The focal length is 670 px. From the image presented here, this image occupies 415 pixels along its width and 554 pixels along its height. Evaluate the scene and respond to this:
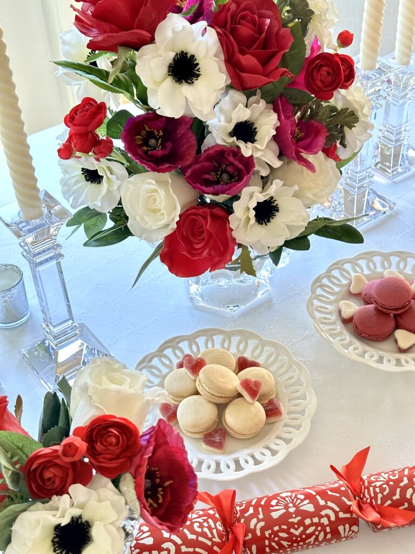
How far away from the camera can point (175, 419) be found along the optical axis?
899mm

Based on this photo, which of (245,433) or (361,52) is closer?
(245,433)

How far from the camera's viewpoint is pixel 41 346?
104cm

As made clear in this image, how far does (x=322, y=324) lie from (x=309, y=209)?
0.61 feet

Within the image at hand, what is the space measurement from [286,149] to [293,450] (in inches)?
15.4

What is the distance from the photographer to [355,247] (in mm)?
1200

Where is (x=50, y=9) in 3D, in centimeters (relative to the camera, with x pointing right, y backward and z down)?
(-49, -212, -84)

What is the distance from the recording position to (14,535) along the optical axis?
1.73ft

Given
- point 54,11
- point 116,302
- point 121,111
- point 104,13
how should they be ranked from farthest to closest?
point 54,11 > point 116,302 > point 121,111 > point 104,13

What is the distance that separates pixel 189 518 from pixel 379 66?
0.88 metres

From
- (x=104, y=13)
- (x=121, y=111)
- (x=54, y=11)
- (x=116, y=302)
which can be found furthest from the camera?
(x=54, y=11)

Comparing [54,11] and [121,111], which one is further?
[54,11]

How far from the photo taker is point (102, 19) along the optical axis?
72cm

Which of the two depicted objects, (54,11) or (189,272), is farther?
(54,11)

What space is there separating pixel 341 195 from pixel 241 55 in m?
0.58

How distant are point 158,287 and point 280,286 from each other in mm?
208

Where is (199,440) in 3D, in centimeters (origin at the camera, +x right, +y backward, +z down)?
(-1, -89, 21)

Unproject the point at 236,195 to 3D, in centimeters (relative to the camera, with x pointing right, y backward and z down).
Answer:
(4, -85, -10)

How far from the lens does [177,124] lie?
787 mm

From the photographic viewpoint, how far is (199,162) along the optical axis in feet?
2.62

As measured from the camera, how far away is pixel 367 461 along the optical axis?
87 centimetres

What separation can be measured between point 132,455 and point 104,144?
39cm

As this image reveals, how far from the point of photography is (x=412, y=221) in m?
1.25
